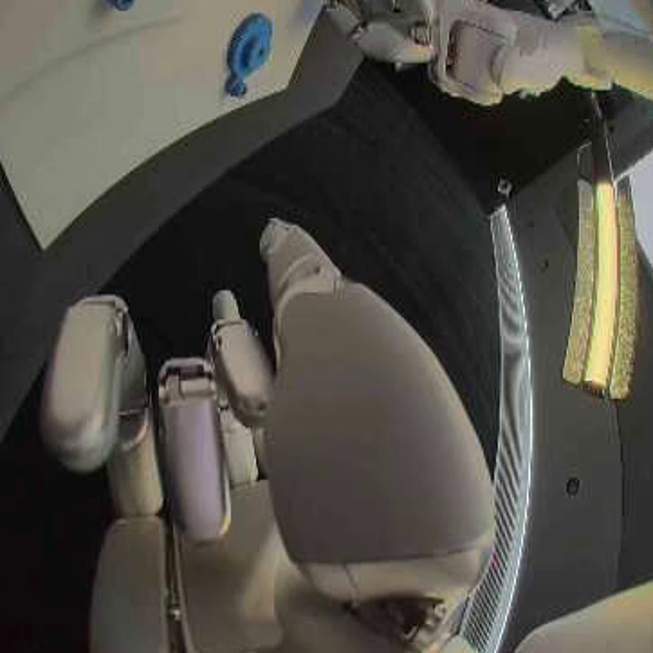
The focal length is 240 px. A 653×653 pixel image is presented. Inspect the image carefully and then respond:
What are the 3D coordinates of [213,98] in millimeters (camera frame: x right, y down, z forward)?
(-118, -205, 206)

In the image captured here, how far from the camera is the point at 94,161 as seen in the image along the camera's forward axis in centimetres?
11.5

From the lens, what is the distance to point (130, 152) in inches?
5.87

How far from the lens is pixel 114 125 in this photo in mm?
115

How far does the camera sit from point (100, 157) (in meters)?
0.12

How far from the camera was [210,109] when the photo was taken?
214 millimetres

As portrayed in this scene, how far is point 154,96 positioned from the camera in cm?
13.4

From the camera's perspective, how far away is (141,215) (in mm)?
223

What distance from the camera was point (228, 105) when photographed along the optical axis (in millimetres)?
238
